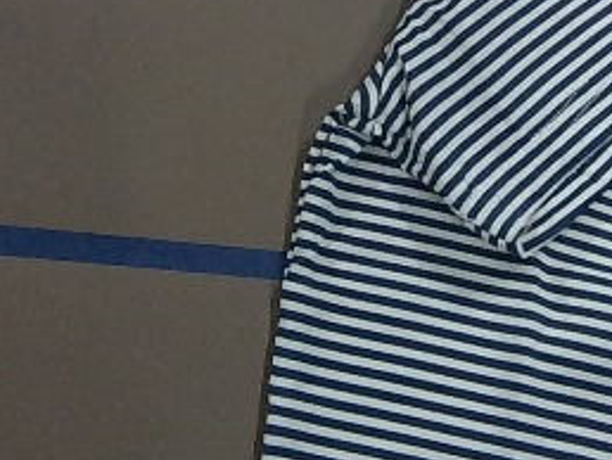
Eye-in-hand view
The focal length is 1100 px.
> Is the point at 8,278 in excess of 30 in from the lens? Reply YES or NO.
NO
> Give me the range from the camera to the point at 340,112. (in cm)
~38.8 cm
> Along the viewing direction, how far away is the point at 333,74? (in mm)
~398 mm
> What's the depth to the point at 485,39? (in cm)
~39.4 cm
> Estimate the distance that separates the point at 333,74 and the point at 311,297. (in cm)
~8.1 cm
